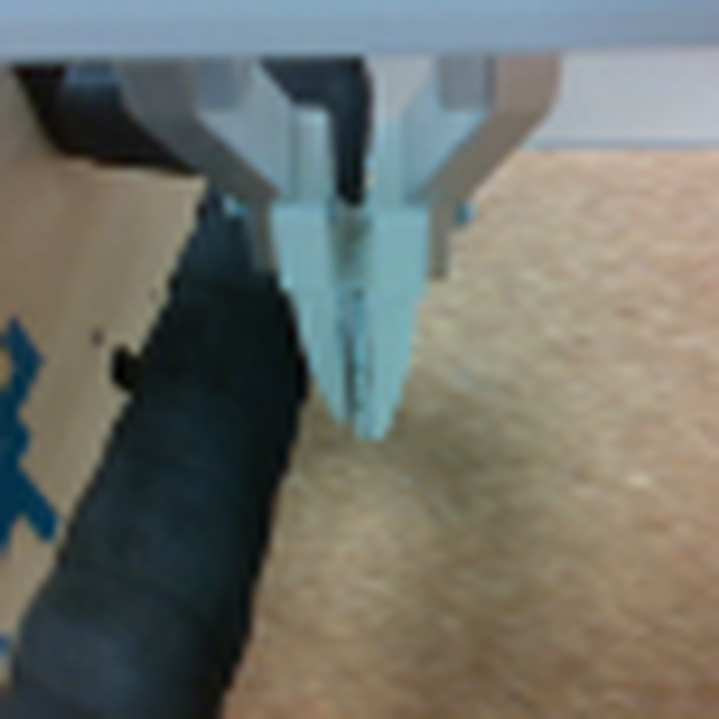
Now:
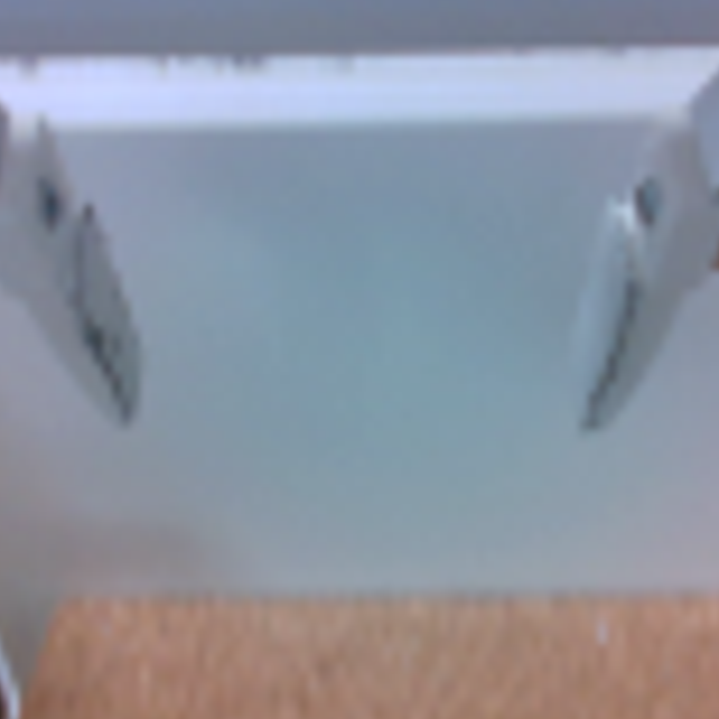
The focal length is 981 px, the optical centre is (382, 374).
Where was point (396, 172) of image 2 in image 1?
out of view
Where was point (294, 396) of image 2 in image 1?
out of view
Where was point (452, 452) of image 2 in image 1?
out of view
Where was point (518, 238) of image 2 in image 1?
out of view
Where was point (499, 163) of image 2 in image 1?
out of view
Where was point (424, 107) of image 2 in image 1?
out of view
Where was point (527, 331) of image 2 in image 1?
out of view
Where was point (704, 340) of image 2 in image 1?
out of view
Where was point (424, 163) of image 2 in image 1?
out of view
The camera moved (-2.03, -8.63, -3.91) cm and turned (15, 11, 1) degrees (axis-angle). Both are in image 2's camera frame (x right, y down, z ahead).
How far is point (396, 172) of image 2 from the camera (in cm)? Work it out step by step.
Match in image 1: out of view, so can't triangulate
Estimated depth ~ 35.6 cm
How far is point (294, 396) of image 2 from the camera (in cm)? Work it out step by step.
Match in image 1: out of view, so can't triangulate
Estimated depth ~ 41.0 cm
